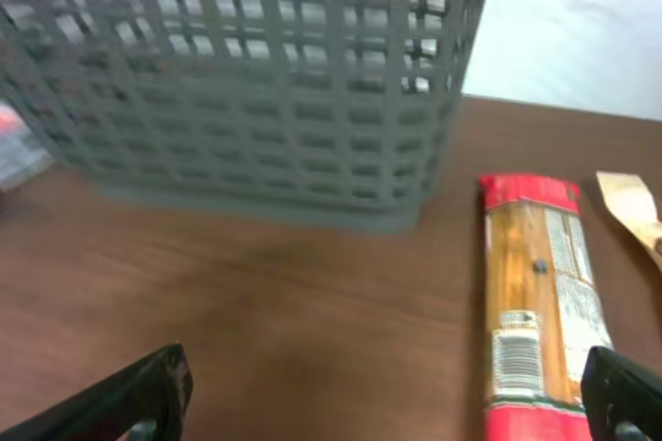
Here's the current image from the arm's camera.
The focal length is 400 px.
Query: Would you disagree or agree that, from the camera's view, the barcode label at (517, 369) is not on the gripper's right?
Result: Disagree.
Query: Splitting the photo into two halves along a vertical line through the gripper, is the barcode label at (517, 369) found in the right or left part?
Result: Right.
